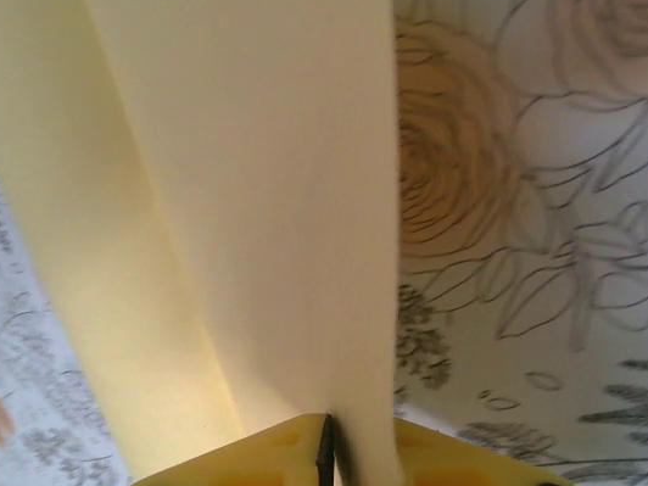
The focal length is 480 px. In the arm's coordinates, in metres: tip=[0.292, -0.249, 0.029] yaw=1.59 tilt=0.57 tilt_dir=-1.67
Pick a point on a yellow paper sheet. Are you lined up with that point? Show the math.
Yellow paper sheet: pixel (219, 115)
Going straight down, the gripper lands at: (348, 436)
Error right in the image ≈ -0.041 m
Error up in the image ≈ 0.058 m
Image right, in the arm's axes = (cos(yaw), sin(yaw)) = (cos(1.59), sin(1.59)) = (-0.019, 1.000)
Image up, in the arm's axes = (-sin(yaw), cos(yaw)) = (-1.000, -0.019)
Move = error right · image right + error up · image up = -0.041 · (-0.019, 1.000) + 0.058 · (-1.000, -0.019) = (-0.057, -0.042) m
Target = tip + move = (0.292, -0.249) + (-0.057, -0.042) = (0.235, -0.291) m
Length of the move = √((-0.057)² + (-0.042)²) = 0.071 m
Lined up (within 0.02 m)? 0.071 ≥ 0.02, so no
